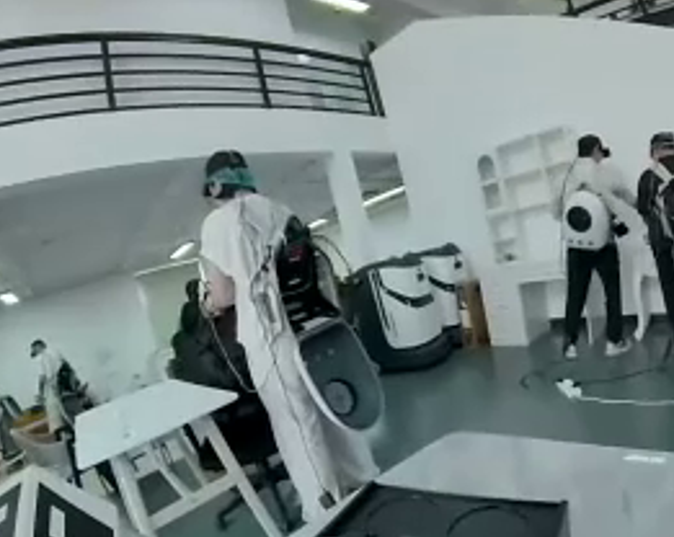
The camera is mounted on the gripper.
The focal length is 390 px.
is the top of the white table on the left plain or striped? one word Plain
Please tell me whether the balcony railing at (52, 99) or point (213, 42) is farther from the camera. point (213, 42)
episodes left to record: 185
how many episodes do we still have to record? There are 185 episodes left to record.
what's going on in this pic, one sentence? A bright indoor workspace with several people standing around, some with gear on their backs, plus white tables, a wall shelf unit and large white-and-black machines.
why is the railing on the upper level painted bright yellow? It isn't yellow, the upper-level railing is black.
Which one is farther, camera-wise: point (633, 339) or point (238, 60)? point (238, 60)
